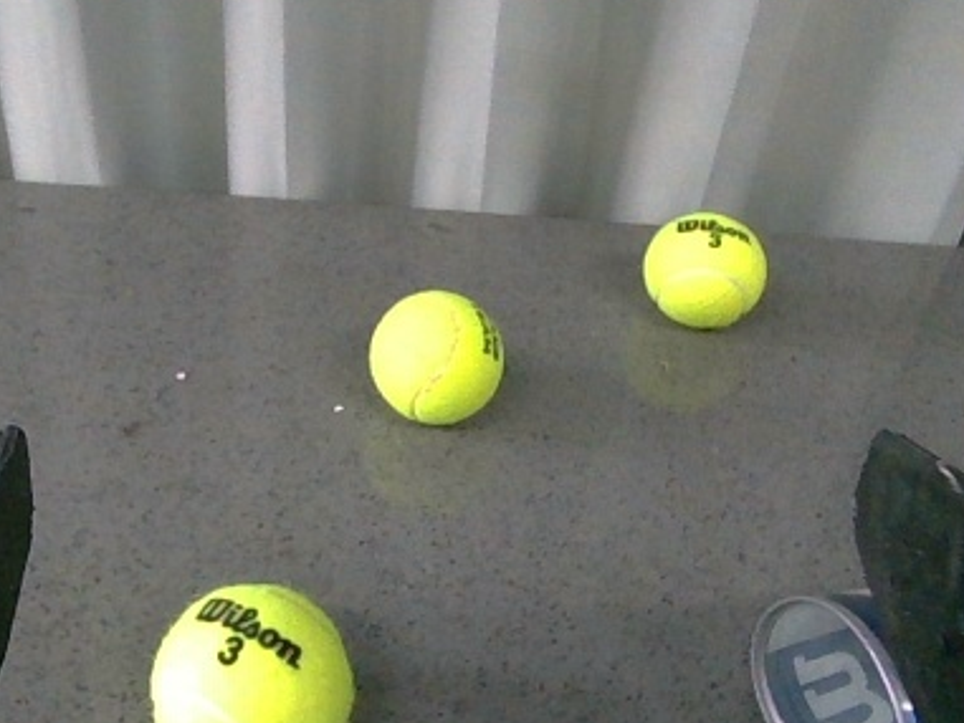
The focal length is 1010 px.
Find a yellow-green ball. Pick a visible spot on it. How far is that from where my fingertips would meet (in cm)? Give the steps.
Where the fingertips would meet: pixel (431, 472), depth ≈ 10.2 cm
Yellow-green ball: pixel (251, 668), depth ≈ 31.9 cm
Forward = object depth − fingertip depth = 31.9 − 10.2 = 21.7 cm
Right of the fingertips ≈ -3.8 cm
Down from the fingertips ≈ 10.8 cm
Total distance = √(forward² + right² + down²) = √(21.7² + (-3.8)² + 10.8²) = 24.5 cm
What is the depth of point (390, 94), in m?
0.687
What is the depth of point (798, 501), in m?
0.482
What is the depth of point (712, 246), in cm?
57.4
